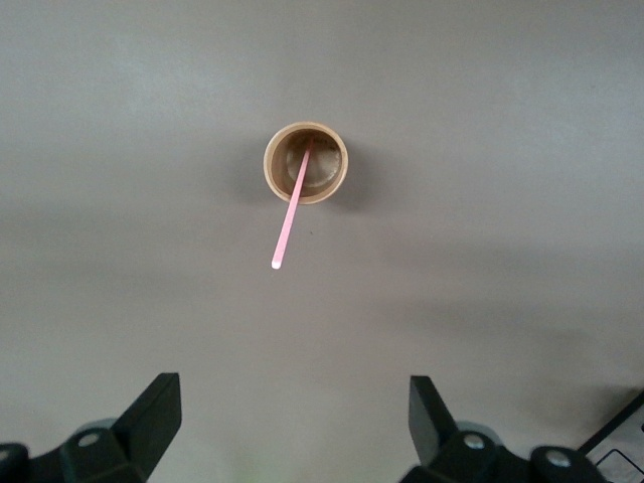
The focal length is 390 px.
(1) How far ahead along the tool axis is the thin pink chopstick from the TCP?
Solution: 18.2 cm
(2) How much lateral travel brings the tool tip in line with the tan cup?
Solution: right: 1.8 cm
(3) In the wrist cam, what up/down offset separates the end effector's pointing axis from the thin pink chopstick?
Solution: up: 4.1 cm
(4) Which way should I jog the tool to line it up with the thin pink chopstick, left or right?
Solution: left
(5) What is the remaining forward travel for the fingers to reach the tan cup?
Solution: 34.8 cm
